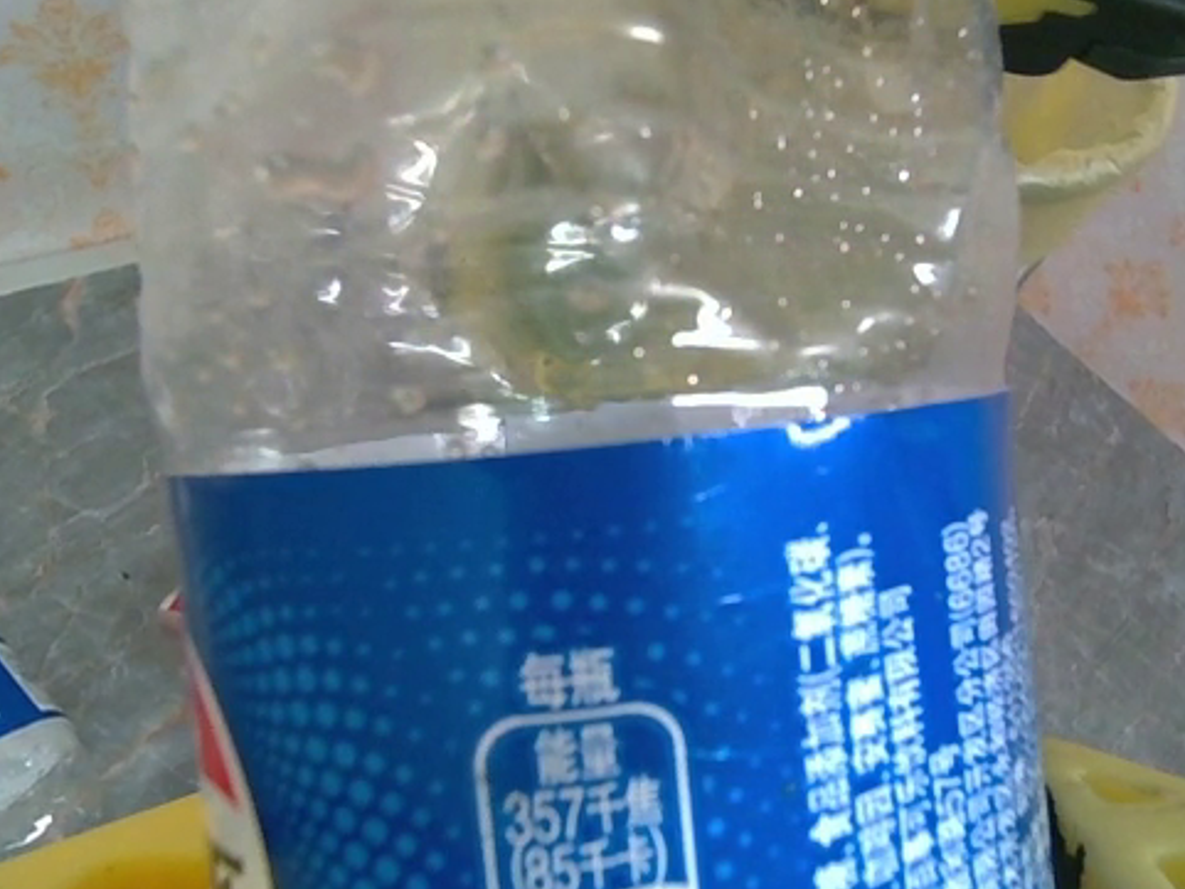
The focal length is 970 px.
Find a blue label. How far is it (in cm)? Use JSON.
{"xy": [631, 730], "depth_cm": 5.0}
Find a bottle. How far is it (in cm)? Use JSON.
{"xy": [582, 205], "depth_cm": 6.0}
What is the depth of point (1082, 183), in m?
0.270
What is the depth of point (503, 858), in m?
0.049
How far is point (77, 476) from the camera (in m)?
0.430
